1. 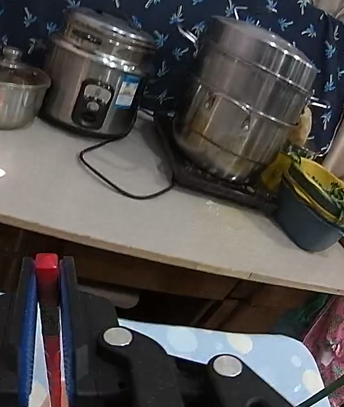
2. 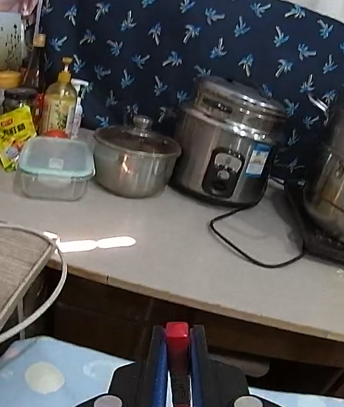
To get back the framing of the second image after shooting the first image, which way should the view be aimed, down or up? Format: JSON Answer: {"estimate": "up"}
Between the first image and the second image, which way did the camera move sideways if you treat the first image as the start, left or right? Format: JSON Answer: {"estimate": "left"}
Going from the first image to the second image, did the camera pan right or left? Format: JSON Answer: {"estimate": "left"}
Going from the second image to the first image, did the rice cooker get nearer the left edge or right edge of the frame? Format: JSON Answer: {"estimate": "left edge"}
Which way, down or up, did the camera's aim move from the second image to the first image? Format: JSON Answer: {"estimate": "down"}
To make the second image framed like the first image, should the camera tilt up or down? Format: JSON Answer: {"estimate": "down"}
